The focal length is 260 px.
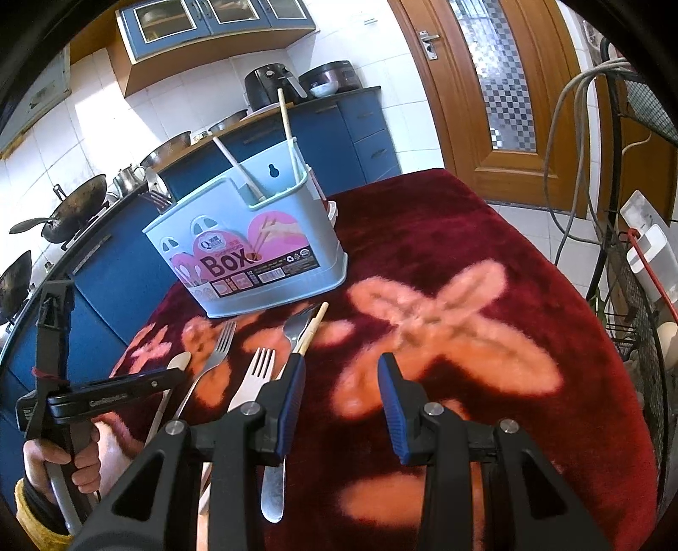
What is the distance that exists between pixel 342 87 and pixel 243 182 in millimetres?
1243

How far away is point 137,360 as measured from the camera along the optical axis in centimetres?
27.6

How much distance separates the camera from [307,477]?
0.12m

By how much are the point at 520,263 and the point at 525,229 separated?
118.6 centimetres

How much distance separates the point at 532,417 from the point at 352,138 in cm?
131.1

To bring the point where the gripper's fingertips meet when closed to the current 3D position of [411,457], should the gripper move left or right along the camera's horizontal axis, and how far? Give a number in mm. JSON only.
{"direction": "right", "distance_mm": 20}

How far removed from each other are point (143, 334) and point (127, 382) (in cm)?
26.1

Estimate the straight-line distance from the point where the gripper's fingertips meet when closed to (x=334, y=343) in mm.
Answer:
66

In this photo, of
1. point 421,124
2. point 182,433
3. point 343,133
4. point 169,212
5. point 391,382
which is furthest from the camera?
point 421,124

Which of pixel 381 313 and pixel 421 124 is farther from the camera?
pixel 421 124

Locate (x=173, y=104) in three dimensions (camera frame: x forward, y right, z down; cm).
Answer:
(81.6, -82.0, -93.7)

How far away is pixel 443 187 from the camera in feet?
1.15

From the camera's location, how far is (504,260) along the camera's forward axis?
200 millimetres

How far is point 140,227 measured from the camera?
0.54 m

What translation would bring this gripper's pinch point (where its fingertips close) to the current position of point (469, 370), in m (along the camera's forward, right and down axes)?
(0.005, 0.075, 0.008)

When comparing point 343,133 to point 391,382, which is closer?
point 391,382

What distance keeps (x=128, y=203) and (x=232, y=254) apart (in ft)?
1.88

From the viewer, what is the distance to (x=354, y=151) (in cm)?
114.0

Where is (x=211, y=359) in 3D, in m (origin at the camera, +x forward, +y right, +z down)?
(0.232, -0.128, 0.064)

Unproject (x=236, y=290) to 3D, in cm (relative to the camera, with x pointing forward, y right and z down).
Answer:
(26.3, -11.1, -0.5)

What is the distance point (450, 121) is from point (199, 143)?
4.010ft

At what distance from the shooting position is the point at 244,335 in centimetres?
24.4

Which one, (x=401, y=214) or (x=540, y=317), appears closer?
(x=540, y=317)

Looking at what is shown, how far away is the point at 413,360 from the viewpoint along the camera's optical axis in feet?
0.52

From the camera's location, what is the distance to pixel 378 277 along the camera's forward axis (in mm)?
244

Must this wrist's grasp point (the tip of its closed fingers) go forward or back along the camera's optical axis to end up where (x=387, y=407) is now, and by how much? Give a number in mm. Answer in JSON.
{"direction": "back", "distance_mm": 34}

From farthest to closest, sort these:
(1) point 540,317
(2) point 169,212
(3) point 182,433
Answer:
(2) point 169,212
(1) point 540,317
(3) point 182,433
